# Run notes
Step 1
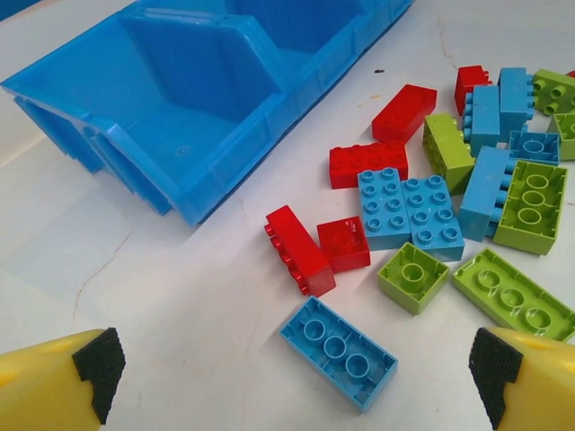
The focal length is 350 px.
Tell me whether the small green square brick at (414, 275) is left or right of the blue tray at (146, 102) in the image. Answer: Right
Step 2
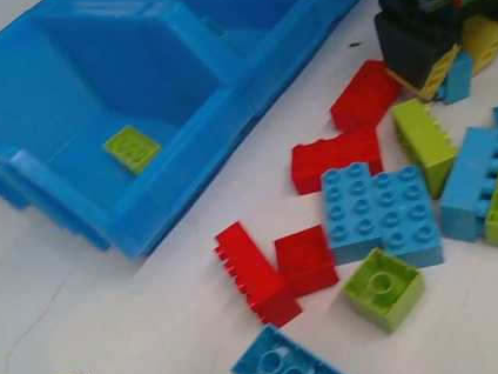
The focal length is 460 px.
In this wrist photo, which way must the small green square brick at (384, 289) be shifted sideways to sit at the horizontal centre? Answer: Left
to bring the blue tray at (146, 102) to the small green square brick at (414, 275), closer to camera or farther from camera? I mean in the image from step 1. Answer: Closer
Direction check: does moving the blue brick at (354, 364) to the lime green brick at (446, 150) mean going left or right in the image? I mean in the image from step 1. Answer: Right
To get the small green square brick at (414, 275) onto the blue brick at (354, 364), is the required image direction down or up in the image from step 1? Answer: Down
